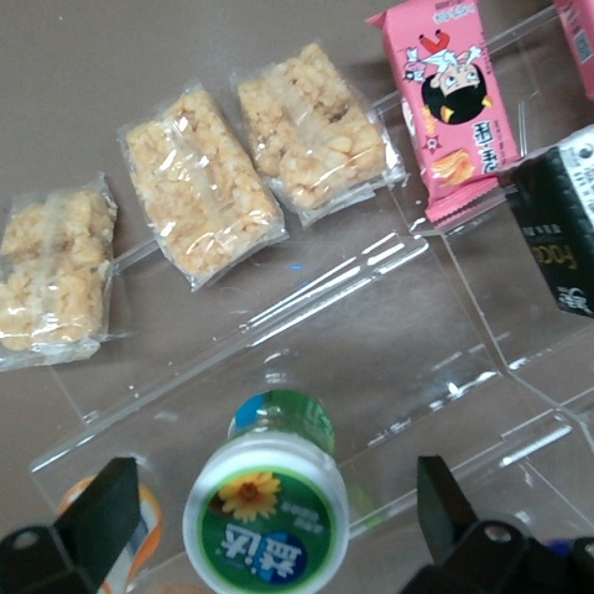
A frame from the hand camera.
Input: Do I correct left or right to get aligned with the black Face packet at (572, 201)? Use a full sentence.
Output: To line up with the black Face packet at (572, 201), the gripper must shift right.
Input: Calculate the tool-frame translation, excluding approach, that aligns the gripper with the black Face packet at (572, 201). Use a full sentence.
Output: In the gripper's own frame, pointing the fingers straight at the black Face packet at (572, 201) calls for a shift of 10.6 cm right and 8.6 cm up.
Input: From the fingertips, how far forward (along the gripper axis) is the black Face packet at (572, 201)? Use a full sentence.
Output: For the fingertips to be even with the black Face packet at (572, 201), the arm must advance 3.2 cm.
